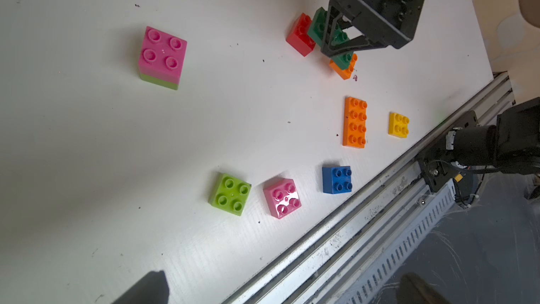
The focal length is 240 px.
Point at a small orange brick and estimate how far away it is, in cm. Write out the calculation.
Position in the image: (355, 106)
Edge pixels: (354, 147), (357, 99)
Apparent span = sqrt((357 - 354)**2 + (147 - 99)**2) = 48 px
Physical span ~ 6.2 cm
Distance from the camera = focal length * physical span / apparent span = 240 * 6.2 / 48 = 31.0 cm
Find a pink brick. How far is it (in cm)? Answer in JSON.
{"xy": [164, 49], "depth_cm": 19.5}
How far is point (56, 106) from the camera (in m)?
0.19
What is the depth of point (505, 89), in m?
0.56
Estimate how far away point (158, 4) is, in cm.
22.9
